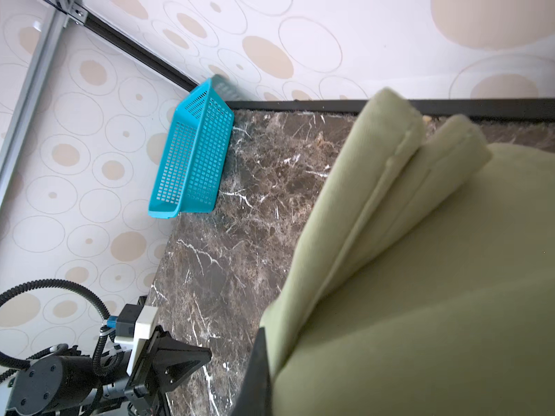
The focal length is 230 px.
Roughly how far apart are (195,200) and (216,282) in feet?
0.634

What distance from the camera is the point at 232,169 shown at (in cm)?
61.8

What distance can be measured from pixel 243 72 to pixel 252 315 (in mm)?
487

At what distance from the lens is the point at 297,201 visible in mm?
420

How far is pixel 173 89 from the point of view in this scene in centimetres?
75.9

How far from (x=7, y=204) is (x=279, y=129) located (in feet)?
2.372

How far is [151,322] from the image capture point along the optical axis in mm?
326

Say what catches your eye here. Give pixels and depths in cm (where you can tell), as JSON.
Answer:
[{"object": "teal perforated basket", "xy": [193, 151], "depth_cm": 55.8}, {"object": "green cloth", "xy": [453, 288]}]

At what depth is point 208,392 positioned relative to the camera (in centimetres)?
46.9

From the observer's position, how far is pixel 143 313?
0.335 meters

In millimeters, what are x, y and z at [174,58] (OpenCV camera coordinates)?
(-281, -383, 636)

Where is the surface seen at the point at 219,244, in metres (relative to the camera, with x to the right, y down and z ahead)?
(-0.141, 0.083, 0.575)

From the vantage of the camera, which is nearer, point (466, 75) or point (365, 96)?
point (466, 75)

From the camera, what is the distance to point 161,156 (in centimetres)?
79.4

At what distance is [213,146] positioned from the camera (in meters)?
0.616

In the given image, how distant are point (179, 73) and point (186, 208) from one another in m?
0.434

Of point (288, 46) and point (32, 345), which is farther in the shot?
point (32, 345)

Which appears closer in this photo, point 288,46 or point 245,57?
point 288,46
